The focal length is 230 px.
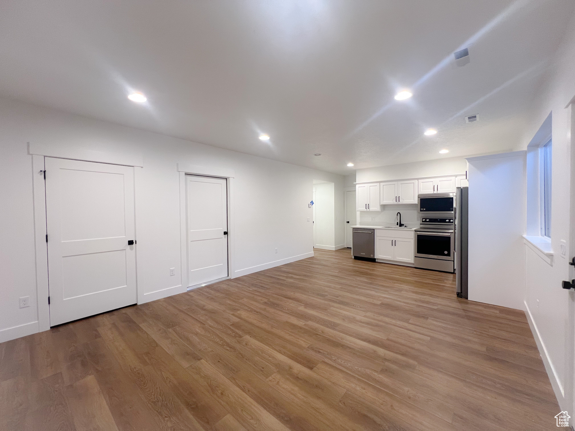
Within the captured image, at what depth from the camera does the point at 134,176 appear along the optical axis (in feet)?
11.3

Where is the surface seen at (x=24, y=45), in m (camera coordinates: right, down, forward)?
(-1.90, -1.23, 1.67)

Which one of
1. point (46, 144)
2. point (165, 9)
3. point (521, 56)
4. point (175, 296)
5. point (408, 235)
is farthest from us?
point (408, 235)

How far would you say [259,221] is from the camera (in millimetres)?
5363

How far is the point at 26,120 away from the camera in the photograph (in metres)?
2.62

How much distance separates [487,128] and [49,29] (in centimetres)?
504

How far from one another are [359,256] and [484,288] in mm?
3207

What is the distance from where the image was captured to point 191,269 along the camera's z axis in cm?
424

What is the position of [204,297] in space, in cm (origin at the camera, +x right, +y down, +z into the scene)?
(-134, 134, 378)

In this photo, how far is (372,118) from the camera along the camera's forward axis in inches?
121

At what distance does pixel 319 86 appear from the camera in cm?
226

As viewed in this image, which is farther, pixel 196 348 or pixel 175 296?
pixel 175 296

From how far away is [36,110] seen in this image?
2688 millimetres

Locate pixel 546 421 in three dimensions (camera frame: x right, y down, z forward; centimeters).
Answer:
(169, 134, 151)

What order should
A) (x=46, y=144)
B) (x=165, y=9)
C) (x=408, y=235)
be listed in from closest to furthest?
(x=165, y=9), (x=46, y=144), (x=408, y=235)

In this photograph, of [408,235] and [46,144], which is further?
[408,235]

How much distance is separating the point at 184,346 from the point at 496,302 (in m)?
4.17

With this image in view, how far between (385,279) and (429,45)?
156 inches

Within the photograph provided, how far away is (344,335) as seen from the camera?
2576 millimetres

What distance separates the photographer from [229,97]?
97.8 inches

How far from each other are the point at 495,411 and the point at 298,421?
135 centimetres

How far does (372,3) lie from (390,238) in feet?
17.8

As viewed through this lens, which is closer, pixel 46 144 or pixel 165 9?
pixel 165 9
